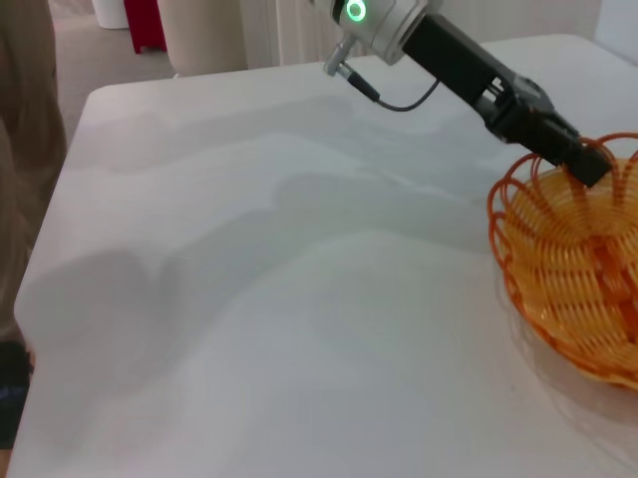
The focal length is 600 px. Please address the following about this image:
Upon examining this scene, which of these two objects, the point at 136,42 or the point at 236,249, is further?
the point at 136,42

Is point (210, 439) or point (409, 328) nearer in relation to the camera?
point (210, 439)

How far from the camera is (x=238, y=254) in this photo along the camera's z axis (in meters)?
0.411

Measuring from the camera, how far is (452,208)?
0.444 meters

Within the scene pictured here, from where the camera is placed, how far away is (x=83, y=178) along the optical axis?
50.9 cm

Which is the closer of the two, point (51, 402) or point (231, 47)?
point (51, 402)

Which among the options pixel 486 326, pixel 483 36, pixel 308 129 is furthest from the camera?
pixel 483 36

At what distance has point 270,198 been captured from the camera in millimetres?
469

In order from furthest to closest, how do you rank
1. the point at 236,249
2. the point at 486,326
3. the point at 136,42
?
1. the point at 136,42
2. the point at 236,249
3. the point at 486,326

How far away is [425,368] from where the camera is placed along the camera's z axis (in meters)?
0.320

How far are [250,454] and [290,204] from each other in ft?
0.718

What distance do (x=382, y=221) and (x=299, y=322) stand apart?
11.7cm

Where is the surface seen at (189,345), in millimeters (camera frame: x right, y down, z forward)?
(-77, 60, 343)

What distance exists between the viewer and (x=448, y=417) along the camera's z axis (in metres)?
0.294

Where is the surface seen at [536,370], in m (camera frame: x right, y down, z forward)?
(0.110, 0.068, 0.315)

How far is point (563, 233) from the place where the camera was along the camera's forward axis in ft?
1.247

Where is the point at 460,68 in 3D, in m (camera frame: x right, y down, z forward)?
(0.081, -0.104, 0.366)

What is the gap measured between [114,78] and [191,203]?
2.286 m

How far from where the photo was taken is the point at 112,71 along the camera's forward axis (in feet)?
8.497

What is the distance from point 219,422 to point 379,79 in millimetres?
462

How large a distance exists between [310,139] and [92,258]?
0.223m

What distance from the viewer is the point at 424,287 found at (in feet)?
1.228

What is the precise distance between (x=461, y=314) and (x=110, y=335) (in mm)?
204
